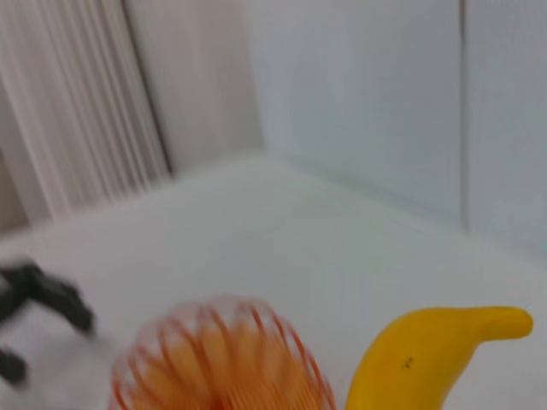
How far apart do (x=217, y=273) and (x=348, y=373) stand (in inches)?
7.83

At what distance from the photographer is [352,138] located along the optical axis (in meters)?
0.65

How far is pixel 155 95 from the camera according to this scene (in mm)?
1739

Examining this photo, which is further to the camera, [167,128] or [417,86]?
[167,128]

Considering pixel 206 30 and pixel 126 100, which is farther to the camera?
pixel 126 100

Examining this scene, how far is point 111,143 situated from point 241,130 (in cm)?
72.5

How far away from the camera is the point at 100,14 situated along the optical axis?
166.1cm

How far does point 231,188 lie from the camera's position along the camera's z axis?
745mm

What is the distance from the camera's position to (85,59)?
1.68 metres

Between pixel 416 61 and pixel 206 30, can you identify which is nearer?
pixel 416 61

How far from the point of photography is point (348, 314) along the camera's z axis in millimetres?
433

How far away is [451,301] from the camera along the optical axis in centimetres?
42.8

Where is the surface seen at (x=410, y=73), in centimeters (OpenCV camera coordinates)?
(13.2, -13.4, 52.3)

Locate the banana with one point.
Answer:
(427, 360)

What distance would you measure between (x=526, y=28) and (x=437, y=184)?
185 mm

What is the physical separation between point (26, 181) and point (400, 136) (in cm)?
163.8

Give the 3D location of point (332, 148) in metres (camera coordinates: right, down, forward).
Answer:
(0.072, -0.078, 0.691)

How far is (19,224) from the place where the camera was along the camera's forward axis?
2118mm
